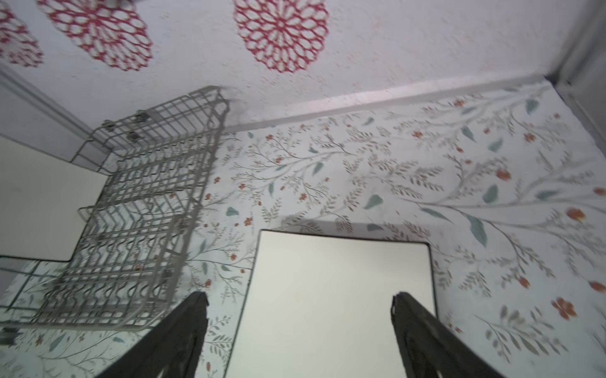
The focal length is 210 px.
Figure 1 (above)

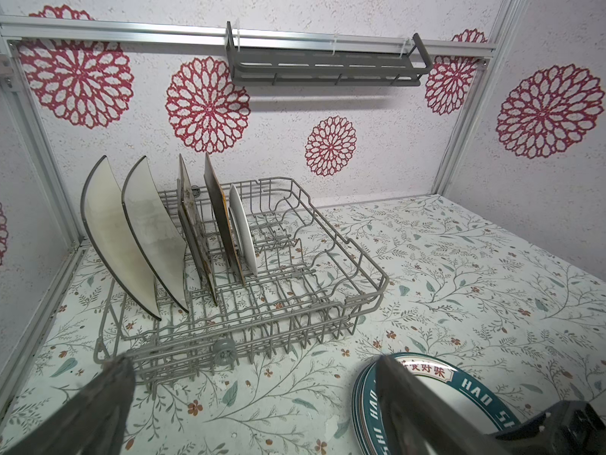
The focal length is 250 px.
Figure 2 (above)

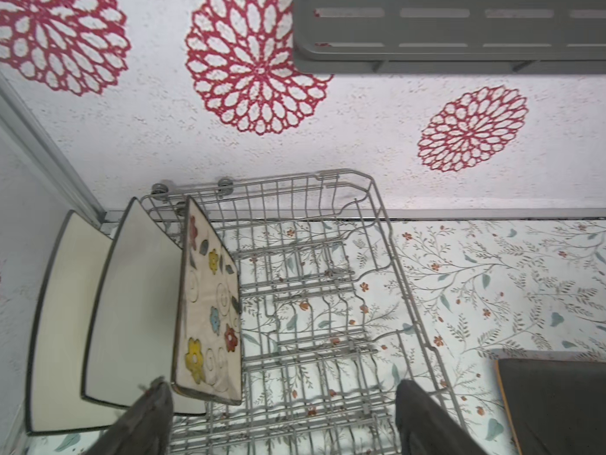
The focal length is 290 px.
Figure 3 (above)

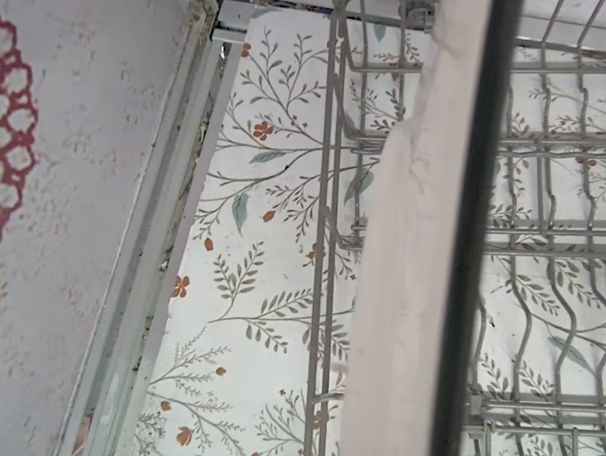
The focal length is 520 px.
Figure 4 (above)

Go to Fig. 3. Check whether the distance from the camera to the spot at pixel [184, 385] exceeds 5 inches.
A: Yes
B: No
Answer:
A
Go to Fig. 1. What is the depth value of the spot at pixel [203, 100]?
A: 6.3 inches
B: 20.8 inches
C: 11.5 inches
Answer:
B
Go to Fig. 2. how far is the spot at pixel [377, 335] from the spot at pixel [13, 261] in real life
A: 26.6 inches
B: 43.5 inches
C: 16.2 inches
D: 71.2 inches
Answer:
A
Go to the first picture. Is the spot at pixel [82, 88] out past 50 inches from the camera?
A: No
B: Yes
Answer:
A
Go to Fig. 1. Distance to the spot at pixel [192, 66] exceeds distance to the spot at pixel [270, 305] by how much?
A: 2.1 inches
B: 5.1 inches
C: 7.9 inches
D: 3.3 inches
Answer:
C
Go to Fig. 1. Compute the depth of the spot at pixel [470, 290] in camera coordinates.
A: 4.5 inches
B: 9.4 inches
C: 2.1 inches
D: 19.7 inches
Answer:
B
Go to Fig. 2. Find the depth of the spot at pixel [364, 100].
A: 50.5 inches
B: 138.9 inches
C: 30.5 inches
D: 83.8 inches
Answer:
C
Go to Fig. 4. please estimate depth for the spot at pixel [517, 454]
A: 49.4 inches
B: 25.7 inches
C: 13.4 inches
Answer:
C
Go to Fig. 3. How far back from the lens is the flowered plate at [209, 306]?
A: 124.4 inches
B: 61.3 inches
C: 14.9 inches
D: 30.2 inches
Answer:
C
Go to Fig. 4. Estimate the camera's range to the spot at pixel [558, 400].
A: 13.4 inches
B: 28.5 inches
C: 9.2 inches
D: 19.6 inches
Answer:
A
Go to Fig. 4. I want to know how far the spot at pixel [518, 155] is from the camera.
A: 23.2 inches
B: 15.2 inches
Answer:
B
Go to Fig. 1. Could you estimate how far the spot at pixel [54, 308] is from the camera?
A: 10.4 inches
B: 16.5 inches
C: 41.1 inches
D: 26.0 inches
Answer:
B
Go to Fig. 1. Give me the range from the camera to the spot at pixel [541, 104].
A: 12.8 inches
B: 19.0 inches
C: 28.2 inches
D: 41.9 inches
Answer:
A
